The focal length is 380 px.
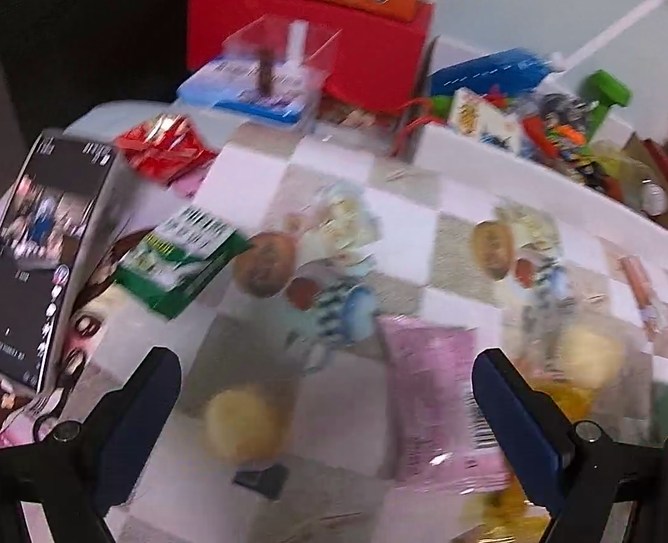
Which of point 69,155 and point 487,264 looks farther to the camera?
point 487,264

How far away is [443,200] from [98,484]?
0.960ft

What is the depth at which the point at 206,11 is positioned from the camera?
0.38m

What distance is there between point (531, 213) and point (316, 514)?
29.7 cm

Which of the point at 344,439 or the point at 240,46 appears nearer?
the point at 344,439

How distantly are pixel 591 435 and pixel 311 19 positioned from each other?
17.86 inches

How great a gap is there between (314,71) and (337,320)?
1.047 ft

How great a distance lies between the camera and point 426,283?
261 millimetres

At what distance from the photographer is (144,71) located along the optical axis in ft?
1.28

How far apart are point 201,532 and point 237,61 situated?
15.47 inches

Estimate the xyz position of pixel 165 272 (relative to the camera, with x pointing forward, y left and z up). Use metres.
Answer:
(0.196, 0.092, -0.002)

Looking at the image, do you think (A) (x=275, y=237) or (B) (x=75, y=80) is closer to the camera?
(A) (x=275, y=237)

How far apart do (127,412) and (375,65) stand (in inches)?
16.85

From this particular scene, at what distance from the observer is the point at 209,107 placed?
1.163 ft

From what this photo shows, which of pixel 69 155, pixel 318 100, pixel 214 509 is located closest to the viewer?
pixel 214 509

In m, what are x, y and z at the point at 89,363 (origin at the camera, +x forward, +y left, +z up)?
(0.169, 0.130, -0.052)

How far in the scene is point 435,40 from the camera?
0.51 meters

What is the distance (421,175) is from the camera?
1.017ft

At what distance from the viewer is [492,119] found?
41.2cm

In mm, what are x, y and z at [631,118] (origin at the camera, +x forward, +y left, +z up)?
(487, -539, 261)

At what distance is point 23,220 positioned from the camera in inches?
7.00

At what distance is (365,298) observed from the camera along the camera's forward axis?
0.812ft

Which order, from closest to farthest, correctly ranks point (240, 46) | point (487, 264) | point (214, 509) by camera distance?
point (214, 509) → point (487, 264) → point (240, 46)
